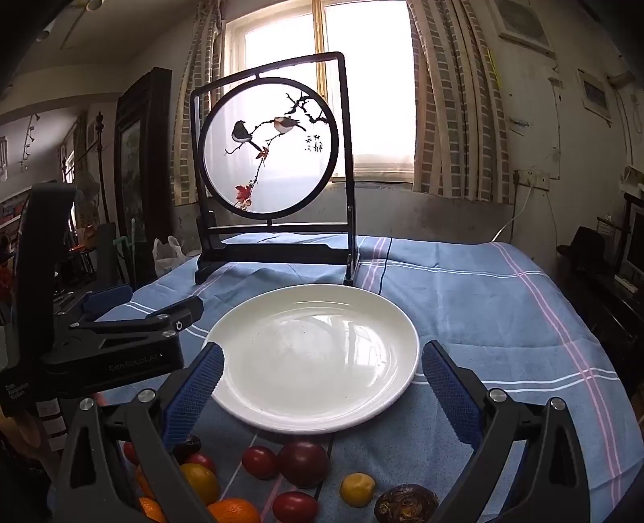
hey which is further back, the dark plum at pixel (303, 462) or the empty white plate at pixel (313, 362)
empty white plate

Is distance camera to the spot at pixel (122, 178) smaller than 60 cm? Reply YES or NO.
NO

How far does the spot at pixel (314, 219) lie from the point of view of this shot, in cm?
124.7

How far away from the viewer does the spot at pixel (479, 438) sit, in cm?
5.5

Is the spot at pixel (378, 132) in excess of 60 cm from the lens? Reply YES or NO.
YES

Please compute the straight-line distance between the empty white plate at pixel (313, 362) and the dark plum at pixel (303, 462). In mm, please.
144

